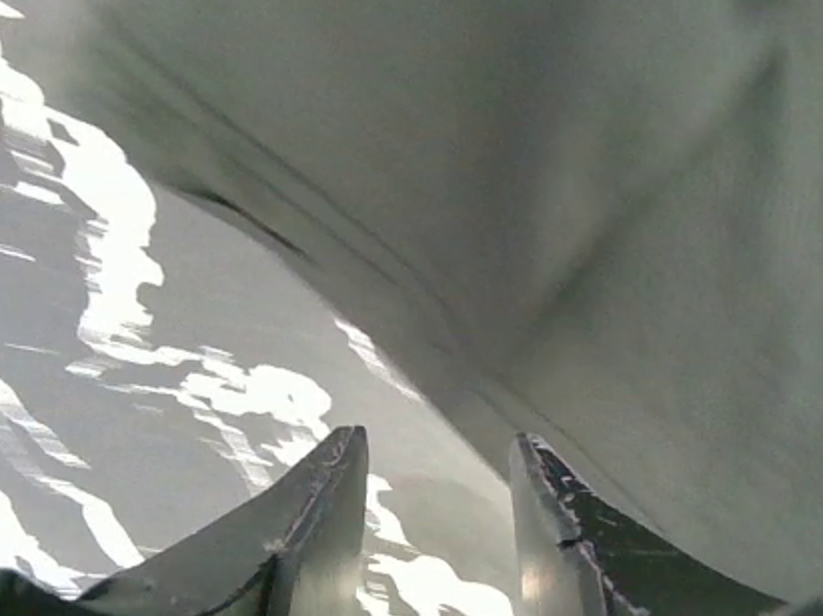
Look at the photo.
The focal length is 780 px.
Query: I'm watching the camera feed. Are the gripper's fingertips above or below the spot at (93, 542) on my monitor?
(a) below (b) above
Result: (b) above
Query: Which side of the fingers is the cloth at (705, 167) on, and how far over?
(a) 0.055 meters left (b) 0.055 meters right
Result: (b) 0.055 meters right
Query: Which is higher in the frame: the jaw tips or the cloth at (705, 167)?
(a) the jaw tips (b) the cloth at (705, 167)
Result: (b) the cloth at (705, 167)
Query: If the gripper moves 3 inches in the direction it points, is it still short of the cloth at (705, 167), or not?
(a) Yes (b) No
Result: (b) No
